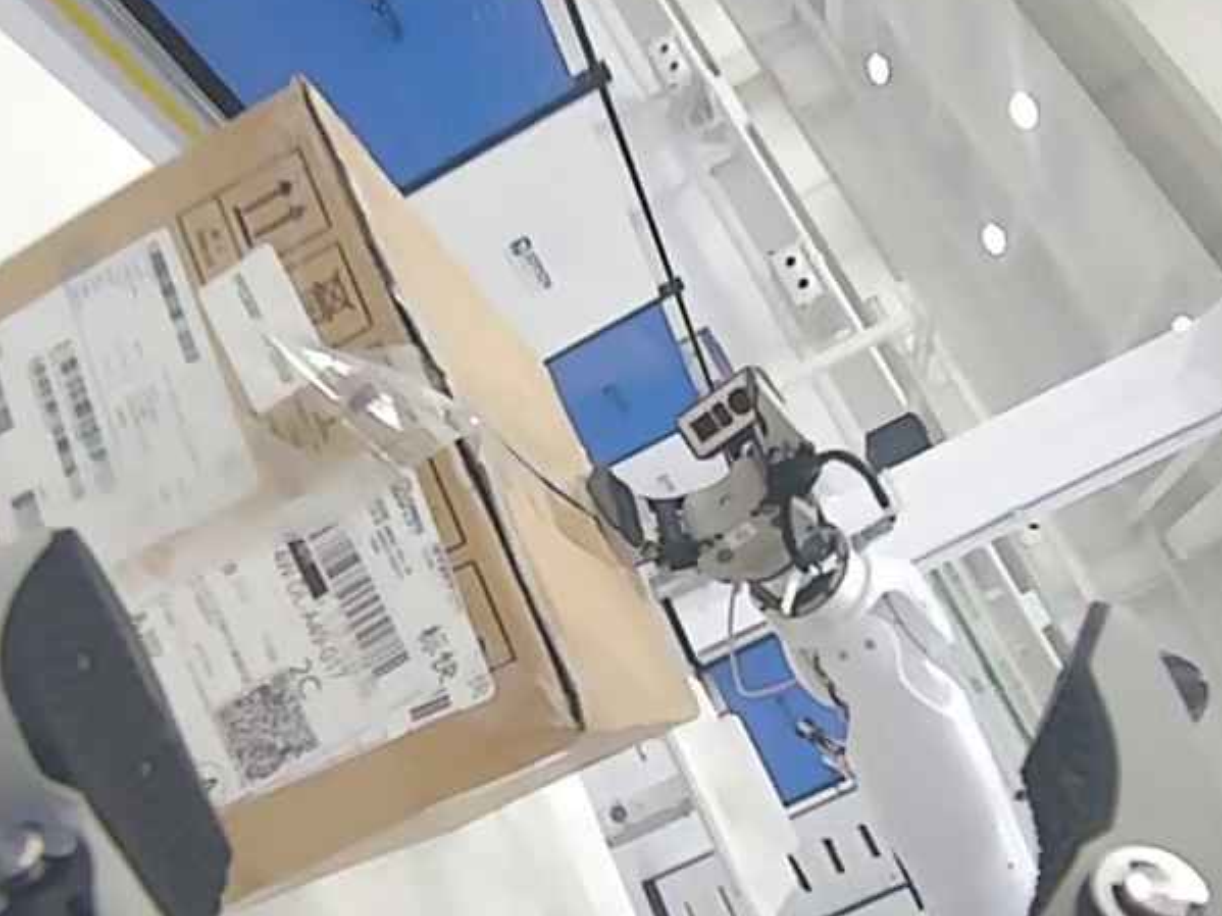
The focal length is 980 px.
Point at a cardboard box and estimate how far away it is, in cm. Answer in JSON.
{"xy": [390, 668], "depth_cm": 28.7}
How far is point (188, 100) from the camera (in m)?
2.732
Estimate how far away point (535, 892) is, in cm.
66.4
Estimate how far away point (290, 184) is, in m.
0.316
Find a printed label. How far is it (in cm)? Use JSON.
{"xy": [100, 421], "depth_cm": 32.0}
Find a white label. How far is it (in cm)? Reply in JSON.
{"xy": [309, 651], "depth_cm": 29.3}
